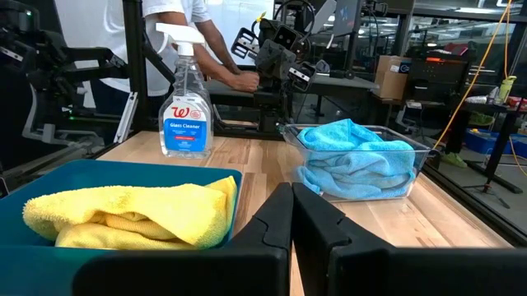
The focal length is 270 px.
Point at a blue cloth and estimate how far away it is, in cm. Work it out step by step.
Location: (359, 165)
Edge pixels: (306, 157), (414, 161)
Apparent size = sqrt((414 - 306)^2 + (161 - 157)^2) = 108 px
True size ≈ 19.4 cm
Depth = focal length * true size / apparent size = 270 * 19.4 / 108 = 48.5 cm
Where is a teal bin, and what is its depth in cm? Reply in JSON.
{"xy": [41, 266], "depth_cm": 23.6}
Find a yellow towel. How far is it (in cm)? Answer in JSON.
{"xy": [114, 217], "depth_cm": 26.6}
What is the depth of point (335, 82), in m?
1.131
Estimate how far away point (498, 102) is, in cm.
283.4
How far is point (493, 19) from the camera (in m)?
3.557
